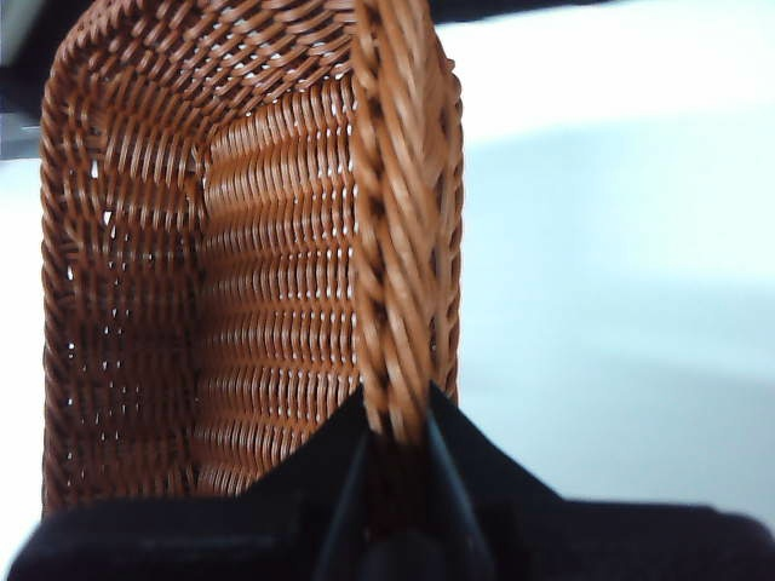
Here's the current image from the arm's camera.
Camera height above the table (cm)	31
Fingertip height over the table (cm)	19
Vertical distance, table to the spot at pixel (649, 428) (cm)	0
